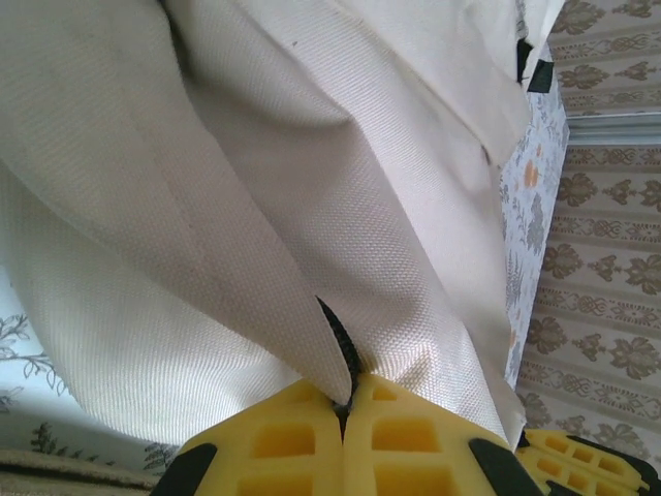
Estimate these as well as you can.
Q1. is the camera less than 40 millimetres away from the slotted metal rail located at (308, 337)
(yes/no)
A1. Not in view.

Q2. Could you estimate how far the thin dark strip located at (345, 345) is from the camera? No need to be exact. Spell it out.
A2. Eighty-four millimetres.

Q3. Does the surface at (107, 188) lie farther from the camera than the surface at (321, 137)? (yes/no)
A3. No.

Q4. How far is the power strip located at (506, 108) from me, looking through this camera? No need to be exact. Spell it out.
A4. No power strip in view.

